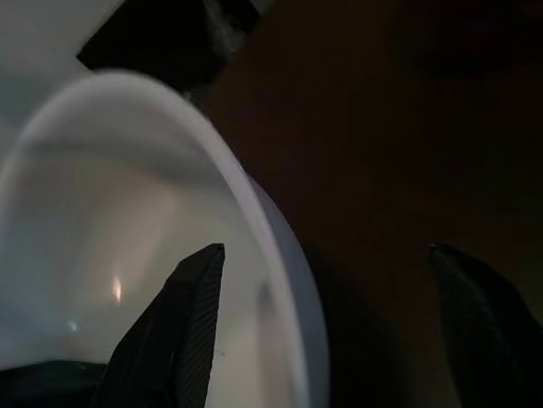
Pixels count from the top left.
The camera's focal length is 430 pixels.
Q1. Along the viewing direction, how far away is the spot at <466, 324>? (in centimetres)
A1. Depth: 8.5 centimetres.

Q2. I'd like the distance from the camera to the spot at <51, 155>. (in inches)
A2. Around 7.1 inches.

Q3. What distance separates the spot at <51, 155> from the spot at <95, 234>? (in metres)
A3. 0.043 metres

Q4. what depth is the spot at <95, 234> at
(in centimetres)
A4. It's roughly 20.6 centimetres from the lens.

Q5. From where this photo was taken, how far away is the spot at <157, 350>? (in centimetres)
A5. 7.2 centimetres.

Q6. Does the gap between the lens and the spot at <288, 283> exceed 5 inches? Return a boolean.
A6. false

